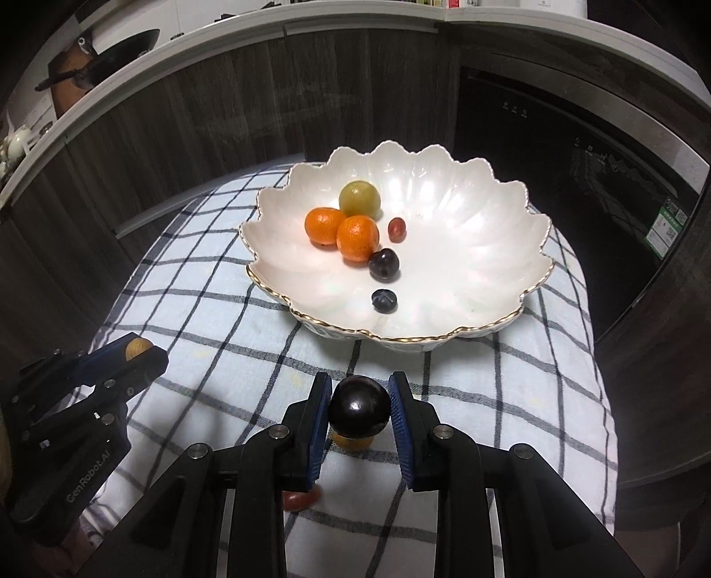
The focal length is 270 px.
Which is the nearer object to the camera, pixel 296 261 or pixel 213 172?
pixel 296 261

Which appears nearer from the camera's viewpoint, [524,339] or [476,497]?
[476,497]

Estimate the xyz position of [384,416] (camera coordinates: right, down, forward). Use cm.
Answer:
(1.0, 4.5, 10.8)

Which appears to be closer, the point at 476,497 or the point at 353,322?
the point at 476,497

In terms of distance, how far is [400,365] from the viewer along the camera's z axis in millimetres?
210

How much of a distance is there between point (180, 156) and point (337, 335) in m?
0.63

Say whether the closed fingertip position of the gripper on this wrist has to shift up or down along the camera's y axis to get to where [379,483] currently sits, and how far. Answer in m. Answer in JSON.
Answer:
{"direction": "down", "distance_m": 0.081}

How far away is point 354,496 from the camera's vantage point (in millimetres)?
151

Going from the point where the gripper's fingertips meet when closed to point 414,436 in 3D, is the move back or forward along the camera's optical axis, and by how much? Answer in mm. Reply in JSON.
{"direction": "back", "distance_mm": 54}

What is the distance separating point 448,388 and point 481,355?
41 mm

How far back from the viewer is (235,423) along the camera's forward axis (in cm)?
18.6

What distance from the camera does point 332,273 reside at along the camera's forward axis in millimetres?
263

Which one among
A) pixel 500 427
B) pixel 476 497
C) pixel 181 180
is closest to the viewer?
pixel 476 497

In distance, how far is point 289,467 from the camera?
64 mm

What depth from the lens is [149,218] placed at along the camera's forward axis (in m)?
0.55

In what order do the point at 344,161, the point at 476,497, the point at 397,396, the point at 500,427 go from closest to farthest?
the point at 476,497 < the point at 397,396 < the point at 500,427 < the point at 344,161

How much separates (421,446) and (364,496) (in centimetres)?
11.7

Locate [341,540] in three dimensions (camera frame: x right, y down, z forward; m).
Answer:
(-0.012, 0.153, 0.130)

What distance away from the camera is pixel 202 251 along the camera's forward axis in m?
0.31

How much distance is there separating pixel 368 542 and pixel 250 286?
9.98 inches

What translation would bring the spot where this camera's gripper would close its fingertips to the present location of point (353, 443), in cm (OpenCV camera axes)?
(-0.5, 4.9, 2.8)

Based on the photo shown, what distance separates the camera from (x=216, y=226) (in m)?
0.34

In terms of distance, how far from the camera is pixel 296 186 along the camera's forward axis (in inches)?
11.42

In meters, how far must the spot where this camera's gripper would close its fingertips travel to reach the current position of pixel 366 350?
0.09

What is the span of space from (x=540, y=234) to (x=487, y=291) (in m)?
0.07

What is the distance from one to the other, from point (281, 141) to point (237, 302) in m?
0.49

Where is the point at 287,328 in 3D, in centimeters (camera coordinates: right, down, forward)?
(-6.4, 1.9, 23.7)
